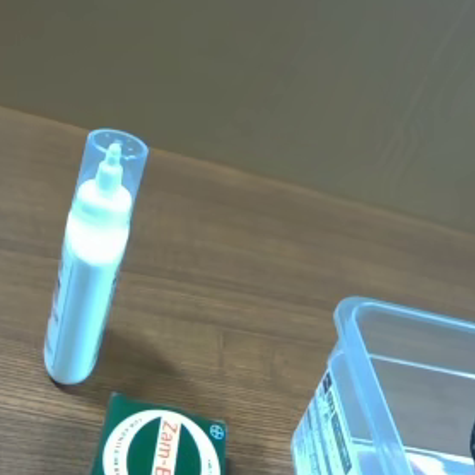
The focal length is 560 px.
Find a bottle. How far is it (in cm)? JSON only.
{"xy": [115, 152], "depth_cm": 25.6}
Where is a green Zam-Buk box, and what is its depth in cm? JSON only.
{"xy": [158, 467], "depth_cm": 25.0}
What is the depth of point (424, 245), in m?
0.62
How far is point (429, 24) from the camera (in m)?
0.56
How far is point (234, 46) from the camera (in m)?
0.56
